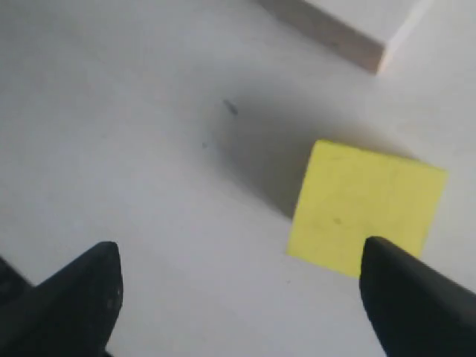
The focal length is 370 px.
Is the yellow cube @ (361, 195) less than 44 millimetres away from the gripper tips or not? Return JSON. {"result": false}
